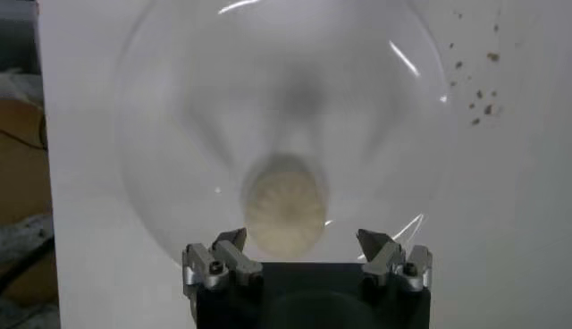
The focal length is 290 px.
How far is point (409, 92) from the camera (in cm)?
29.7
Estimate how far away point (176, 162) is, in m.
0.28
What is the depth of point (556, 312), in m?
0.36
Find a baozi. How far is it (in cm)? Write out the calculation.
Position in the image: (285, 207)
Opposite edges: (246, 214), (324, 214)
Size in the image = 324 − 246 = 78 px
True size ≈ 8.1 cm
Depth = focal length × true size / size in the image = 290 × 8.1 / 78 = 30.1 cm
